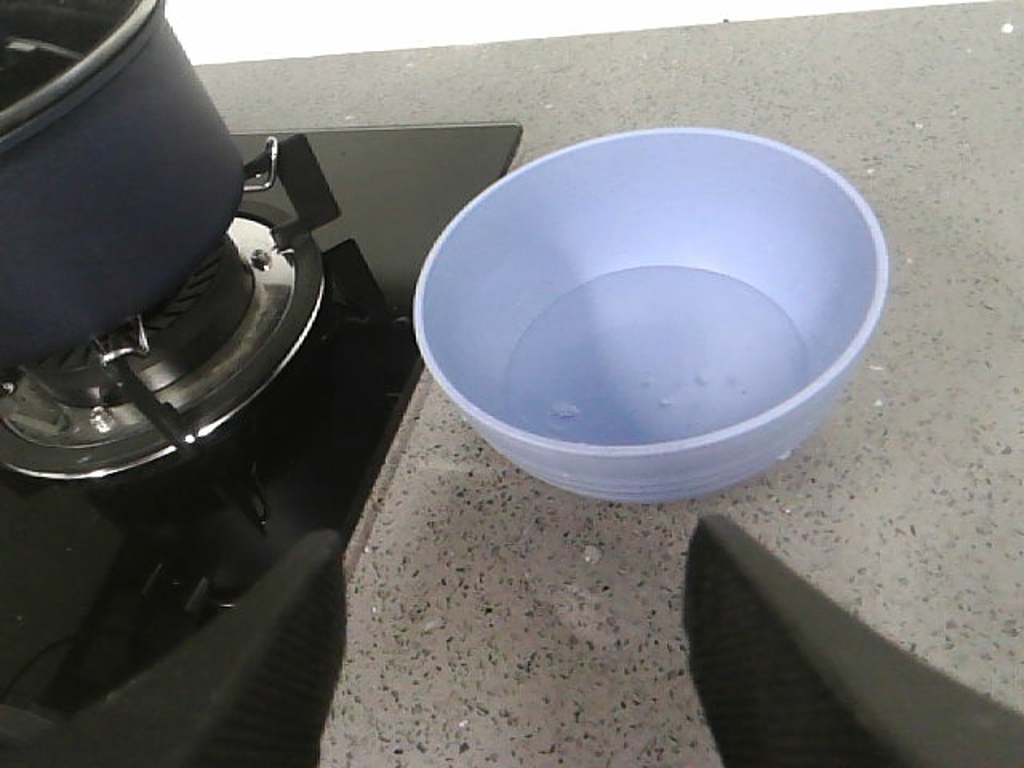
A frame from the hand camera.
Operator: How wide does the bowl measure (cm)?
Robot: 13.9 centimeters
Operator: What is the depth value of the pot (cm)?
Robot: 27.5 centimeters
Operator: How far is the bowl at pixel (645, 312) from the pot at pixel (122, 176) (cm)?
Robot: 20.0 centimeters
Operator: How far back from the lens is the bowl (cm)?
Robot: 31.9 centimeters
